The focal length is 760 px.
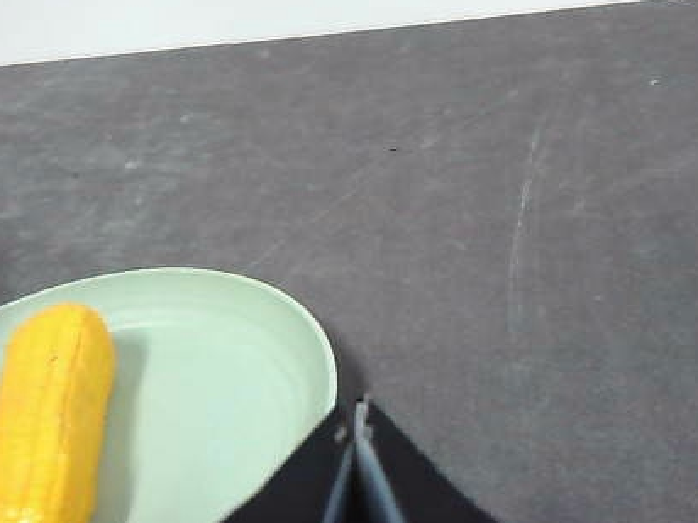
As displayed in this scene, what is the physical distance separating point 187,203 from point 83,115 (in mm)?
219

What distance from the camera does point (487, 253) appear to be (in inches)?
15.58

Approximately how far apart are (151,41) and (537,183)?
493 millimetres

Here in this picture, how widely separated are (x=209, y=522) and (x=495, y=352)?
0.453 feet

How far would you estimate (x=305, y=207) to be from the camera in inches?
18.27

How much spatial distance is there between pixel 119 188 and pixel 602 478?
1.223 ft

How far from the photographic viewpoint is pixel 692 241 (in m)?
0.381

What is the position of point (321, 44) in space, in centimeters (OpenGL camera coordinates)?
(-2.7, 20.9, -74.1)

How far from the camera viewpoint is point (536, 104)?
21.71 inches

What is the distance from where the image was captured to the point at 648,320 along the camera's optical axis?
1.095 feet

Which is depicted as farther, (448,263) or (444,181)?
(444,181)

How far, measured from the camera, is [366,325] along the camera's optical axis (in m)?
0.357

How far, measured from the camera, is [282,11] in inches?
29.94

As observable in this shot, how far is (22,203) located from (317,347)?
11.92 inches

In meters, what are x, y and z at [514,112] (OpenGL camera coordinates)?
(0.117, 0.106, -0.544)

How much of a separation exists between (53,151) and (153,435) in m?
0.356

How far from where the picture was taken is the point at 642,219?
15.90 inches

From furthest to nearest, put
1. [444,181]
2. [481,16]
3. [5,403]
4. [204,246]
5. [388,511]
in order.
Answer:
[481,16] → [444,181] → [204,246] → [5,403] → [388,511]

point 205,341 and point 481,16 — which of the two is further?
point 481,16

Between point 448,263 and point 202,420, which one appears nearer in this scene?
point 202,420

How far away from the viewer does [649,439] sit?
10.93 inches

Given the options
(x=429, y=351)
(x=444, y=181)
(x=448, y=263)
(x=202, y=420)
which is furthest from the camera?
(x=444, y=181)

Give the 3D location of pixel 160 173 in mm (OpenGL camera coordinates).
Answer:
(-131, 61, -532)
